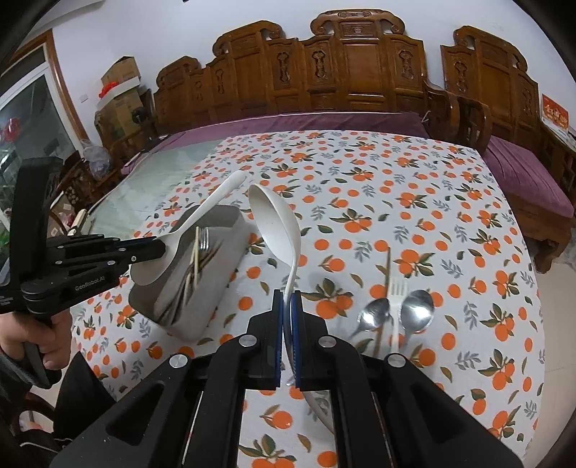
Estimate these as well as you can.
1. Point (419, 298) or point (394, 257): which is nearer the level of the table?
Point (394, 257)
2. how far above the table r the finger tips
About 130 millimetres
